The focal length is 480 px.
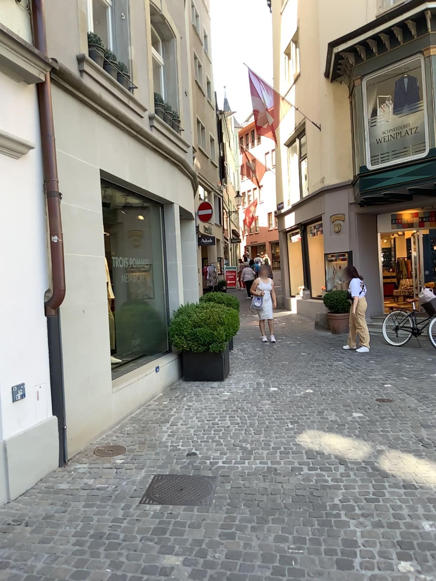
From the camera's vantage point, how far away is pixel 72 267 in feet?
14.8

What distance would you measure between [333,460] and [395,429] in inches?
37.8

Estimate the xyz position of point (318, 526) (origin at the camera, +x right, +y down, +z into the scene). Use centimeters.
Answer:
(61, 148, 300)

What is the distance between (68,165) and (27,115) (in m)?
0.74

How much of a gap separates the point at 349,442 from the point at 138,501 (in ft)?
6.53

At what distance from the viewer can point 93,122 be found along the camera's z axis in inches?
193

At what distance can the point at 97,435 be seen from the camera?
472cm

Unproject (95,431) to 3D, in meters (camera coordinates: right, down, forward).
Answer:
(-1.20, 1.38, 4.70)

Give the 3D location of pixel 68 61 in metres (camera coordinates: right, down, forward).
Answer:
(-1.38, -2.09, 4.44)

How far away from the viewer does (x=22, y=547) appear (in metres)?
2.86

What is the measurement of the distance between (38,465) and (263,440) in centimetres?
196

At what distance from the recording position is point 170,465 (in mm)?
4020

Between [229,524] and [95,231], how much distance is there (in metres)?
3.00

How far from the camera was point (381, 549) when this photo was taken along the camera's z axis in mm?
2744

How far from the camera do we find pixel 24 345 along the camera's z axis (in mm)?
3703

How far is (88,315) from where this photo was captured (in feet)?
15.3

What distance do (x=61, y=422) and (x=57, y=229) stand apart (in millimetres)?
1602

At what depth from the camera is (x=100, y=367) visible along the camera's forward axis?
478cm
